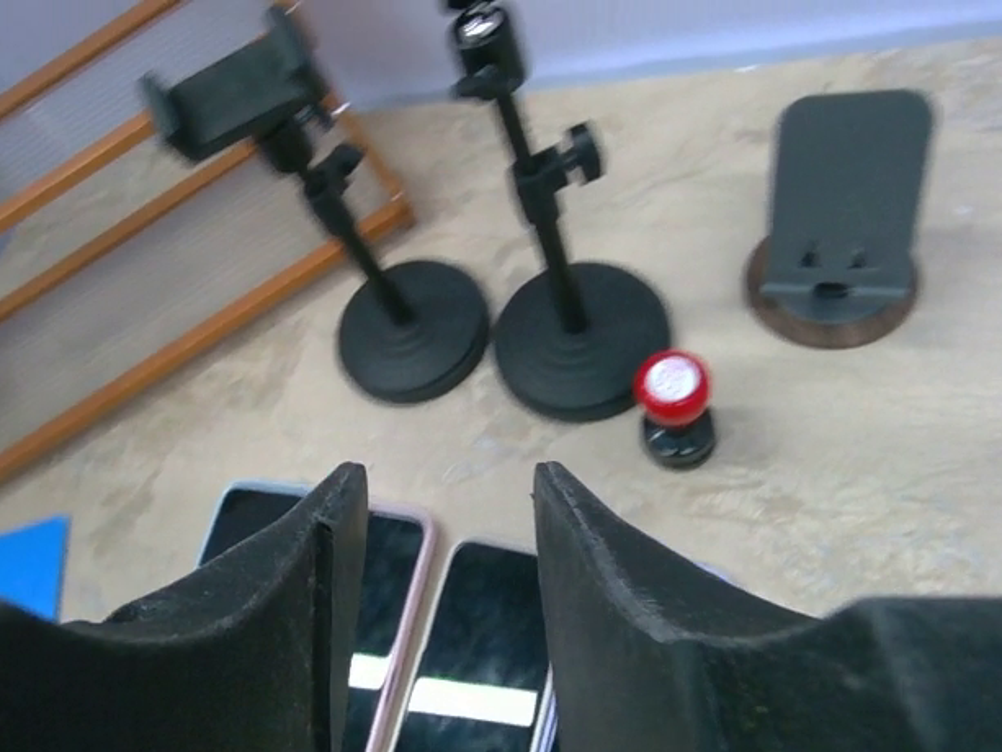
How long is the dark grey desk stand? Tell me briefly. Maybe 13.8 cm.
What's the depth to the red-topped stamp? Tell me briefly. Depth: 33.7 cm.
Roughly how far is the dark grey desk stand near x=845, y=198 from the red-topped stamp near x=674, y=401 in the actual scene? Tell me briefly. About 13.2 cm.
